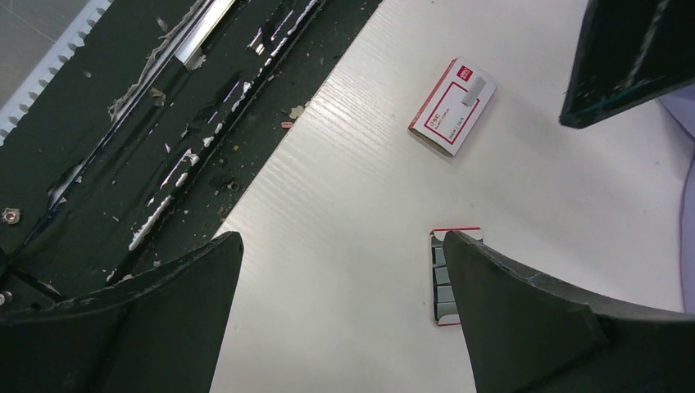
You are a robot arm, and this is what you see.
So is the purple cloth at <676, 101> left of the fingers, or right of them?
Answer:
right
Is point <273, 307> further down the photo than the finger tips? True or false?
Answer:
true
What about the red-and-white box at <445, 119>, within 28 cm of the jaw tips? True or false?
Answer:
true
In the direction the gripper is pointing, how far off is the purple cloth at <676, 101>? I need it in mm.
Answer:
163 mm
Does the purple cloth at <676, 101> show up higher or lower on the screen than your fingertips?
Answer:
higher
